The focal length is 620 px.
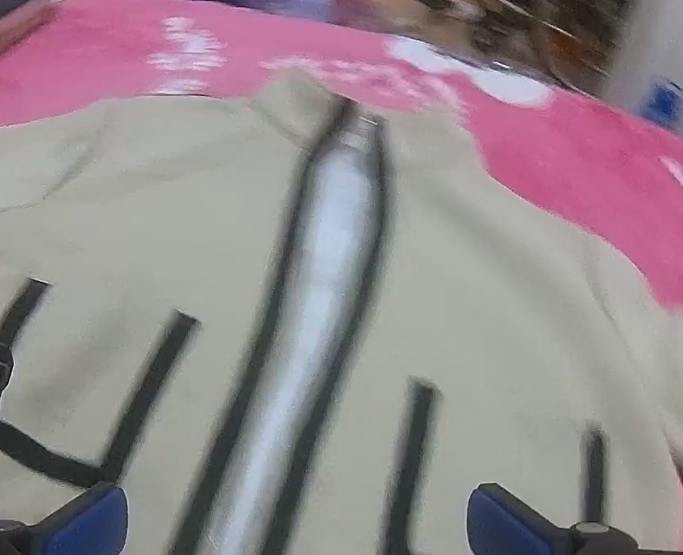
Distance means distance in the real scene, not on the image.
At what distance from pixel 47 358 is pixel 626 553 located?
0.980 ft

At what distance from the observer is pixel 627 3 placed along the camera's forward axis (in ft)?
5.060

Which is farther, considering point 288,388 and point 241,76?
point 241,76

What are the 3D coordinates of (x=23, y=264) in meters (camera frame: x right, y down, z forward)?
(-0.197, -0.013, 0.352)

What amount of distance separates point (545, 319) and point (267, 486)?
21.2cm

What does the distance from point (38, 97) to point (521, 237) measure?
0.448 meters

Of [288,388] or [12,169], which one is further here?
[12,169]

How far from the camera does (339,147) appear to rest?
19.41 inches

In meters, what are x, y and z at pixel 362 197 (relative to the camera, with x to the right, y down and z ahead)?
(0.016, -0.059, 0.456)

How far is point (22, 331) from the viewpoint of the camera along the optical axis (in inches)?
12.28

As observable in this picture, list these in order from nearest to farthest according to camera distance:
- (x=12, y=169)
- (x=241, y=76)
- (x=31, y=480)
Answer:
(x=31, y=480)
(x=12, y=169)
(x=241, y=76)

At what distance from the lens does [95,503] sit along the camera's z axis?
10.6 cm

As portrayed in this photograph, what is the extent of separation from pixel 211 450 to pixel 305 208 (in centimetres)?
20.9

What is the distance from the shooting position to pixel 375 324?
0.363m

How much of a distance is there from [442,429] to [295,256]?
152 millimetres

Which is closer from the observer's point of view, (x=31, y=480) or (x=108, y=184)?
(x=31, y=480)

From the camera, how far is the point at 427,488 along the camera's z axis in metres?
0.285

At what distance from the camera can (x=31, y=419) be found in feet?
0.894

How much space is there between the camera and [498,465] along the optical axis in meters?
0.301

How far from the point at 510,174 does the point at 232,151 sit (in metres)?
0.245

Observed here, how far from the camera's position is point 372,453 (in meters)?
0.295

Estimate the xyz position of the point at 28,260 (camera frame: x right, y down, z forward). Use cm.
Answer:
(-19.6, -1.6, 35.6)

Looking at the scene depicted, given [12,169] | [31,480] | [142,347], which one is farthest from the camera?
[12,169]
